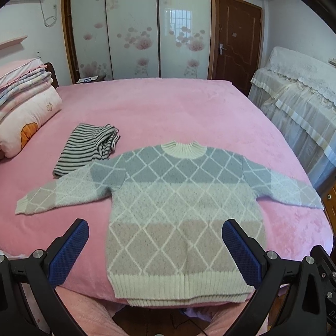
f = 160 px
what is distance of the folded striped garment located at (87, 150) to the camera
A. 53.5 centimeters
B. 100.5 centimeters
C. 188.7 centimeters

A.

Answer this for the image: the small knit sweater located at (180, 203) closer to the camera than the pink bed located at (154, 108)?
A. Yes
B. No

A.

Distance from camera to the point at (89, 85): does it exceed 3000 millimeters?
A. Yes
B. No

B.

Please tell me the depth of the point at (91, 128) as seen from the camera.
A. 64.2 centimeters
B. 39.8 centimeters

A.

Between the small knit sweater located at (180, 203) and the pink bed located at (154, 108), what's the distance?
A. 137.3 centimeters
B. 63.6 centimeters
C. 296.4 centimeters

B.

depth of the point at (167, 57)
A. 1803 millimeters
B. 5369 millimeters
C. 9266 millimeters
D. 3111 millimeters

A.

